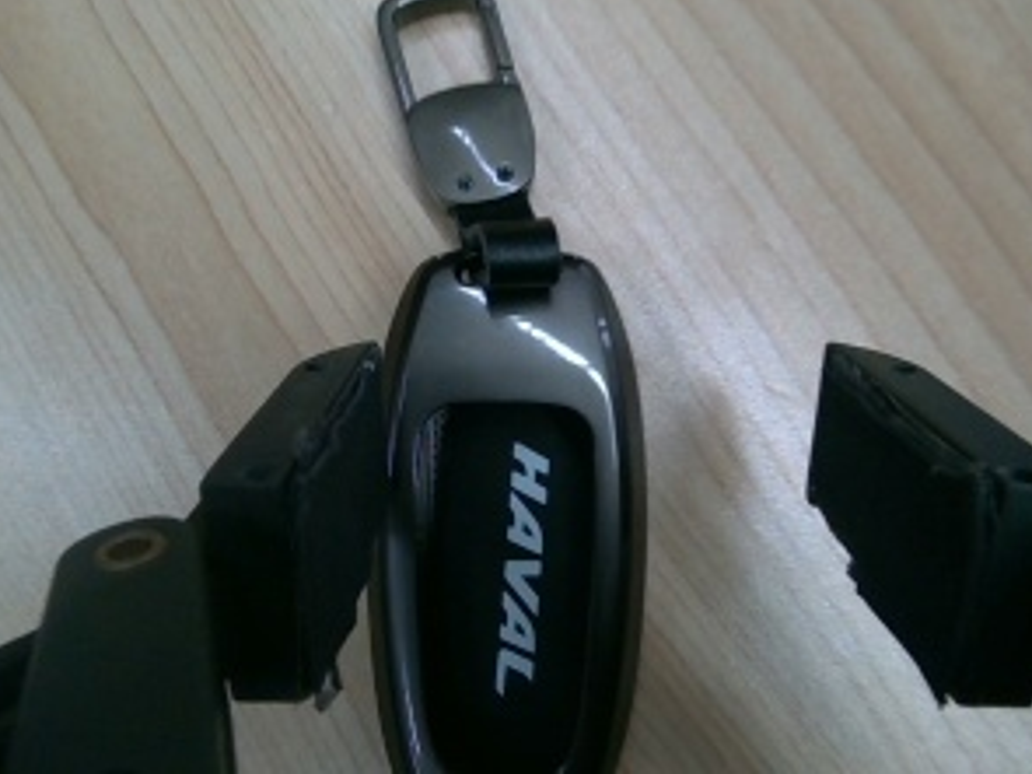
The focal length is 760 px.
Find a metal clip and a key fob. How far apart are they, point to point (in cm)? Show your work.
Metal clip: pixel (470, 127), depth ≈ 12.8 cm
Key fob: pixel (505, 579), depth ≈ 11.5 cm
Offset in the image plane ≈ 7.2 cm
Depth offset = 12.8 − 11.5 = 1.3 cm
Distance = √(offset in the image plane² + depth offset²) = √(7.2² + 1.3²) = 7.3 cm
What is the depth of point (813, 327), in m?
0.132
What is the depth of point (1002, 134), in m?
0.137
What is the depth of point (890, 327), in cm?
13.3
